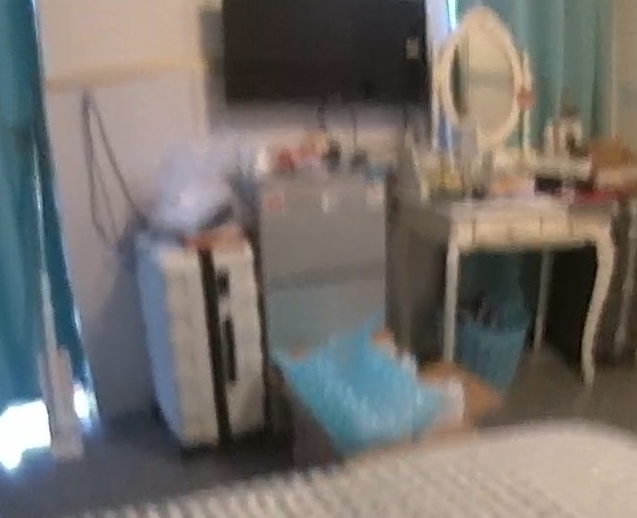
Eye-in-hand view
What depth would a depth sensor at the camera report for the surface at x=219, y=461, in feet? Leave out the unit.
5.5
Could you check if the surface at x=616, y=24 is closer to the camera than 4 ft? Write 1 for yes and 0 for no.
0
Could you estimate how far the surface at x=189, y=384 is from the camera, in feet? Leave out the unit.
5.4
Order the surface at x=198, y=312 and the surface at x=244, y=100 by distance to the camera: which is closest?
surface at x=198, y=312
